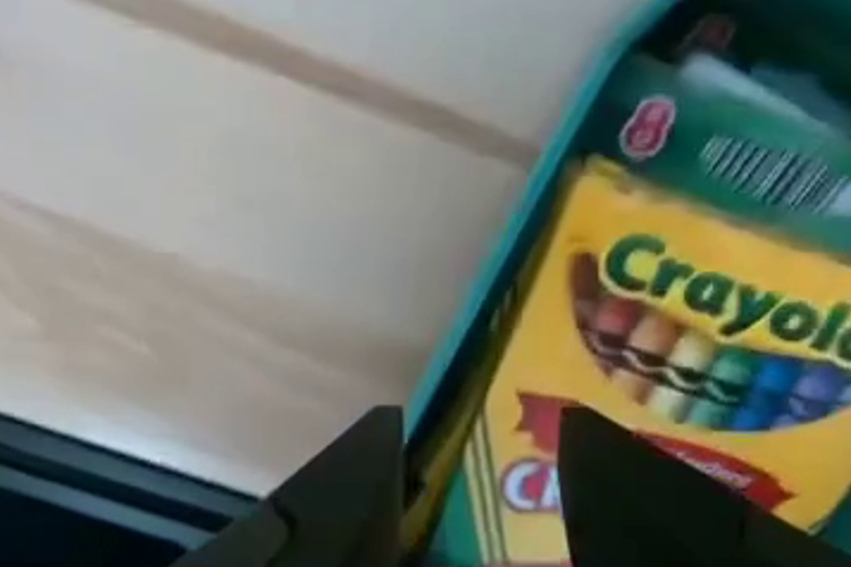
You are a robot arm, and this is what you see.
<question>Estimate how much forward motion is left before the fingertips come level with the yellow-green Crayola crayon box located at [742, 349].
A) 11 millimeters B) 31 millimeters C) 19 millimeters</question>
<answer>B</answer>
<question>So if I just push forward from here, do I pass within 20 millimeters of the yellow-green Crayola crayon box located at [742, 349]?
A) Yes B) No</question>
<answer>B</answer>
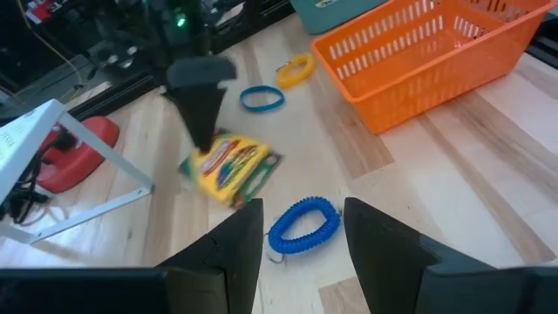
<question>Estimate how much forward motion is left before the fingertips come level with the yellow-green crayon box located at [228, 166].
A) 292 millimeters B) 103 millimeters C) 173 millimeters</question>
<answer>C</answer>
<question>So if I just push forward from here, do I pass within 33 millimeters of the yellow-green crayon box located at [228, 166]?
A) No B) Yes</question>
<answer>A</answer>
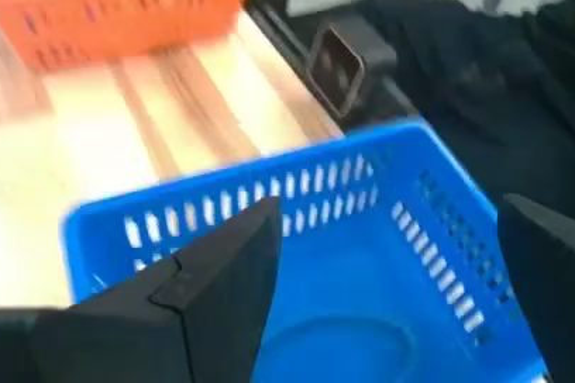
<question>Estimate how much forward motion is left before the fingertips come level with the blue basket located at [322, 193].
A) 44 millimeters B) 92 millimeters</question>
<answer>B</answer>
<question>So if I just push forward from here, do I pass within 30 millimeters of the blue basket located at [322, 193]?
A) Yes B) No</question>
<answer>B</answer>
